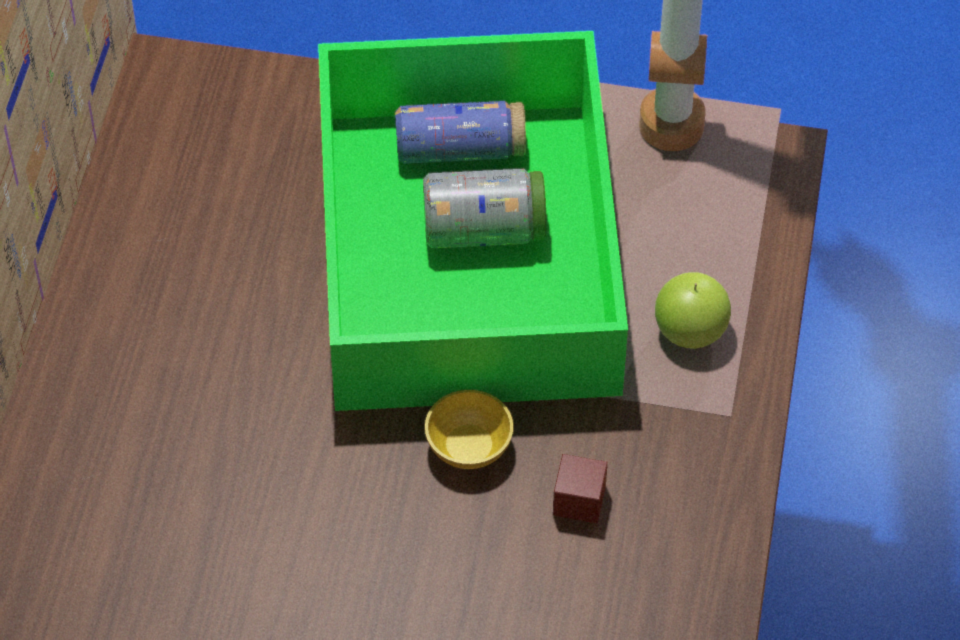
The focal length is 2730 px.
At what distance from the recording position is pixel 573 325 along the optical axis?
275.4 centimetres

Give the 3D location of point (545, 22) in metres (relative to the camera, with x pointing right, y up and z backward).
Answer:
(0.099, 0.450, -4.134)

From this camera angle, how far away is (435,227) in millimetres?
2901

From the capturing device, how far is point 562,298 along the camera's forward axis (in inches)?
114.90

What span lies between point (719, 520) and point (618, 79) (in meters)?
1.422

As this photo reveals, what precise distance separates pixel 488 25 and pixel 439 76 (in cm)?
113.2

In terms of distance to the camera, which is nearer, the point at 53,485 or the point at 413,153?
the point at 53,485

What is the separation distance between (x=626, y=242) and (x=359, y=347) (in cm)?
37.2

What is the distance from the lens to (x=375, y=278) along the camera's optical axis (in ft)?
9.624

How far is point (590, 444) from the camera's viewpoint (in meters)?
2.815

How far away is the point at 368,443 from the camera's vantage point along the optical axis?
2816mm

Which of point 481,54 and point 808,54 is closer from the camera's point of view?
point 481,54

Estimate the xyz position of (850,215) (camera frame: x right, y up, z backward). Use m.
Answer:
(0.532, 0.150, -3.921)

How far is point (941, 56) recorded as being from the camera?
409.5cm

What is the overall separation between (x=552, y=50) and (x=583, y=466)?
0.506 metres

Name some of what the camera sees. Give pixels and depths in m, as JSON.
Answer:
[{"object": "bowl", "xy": [469, 429], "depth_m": 2.821}, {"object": "cube", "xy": [579, 488], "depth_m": 2.730}]

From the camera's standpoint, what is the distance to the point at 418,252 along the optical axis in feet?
9.691
